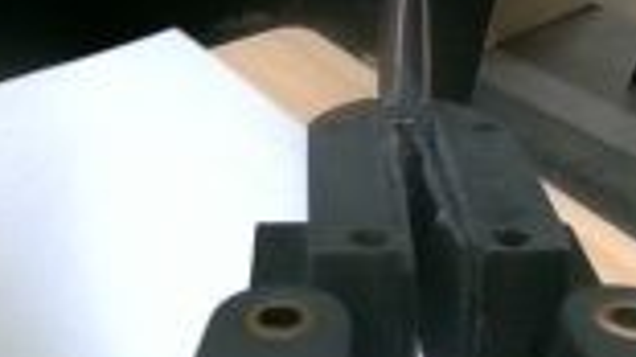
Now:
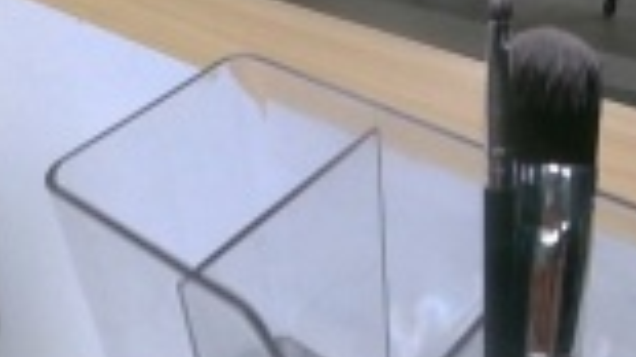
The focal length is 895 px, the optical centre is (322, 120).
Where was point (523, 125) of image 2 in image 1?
moved
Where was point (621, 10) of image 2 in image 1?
out of view
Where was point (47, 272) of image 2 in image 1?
out of view
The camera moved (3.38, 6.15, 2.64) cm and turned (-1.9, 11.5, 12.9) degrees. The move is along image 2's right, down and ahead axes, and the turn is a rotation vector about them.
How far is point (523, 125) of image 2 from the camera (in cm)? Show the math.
Same point in image 1: it moved, so can't triangulate
Estimated depth ≈ 16.4 cm
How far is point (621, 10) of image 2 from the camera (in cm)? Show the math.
Same point in image 1: out of view, so can't triangulate
Estimated depth ≈ 176.8 cm
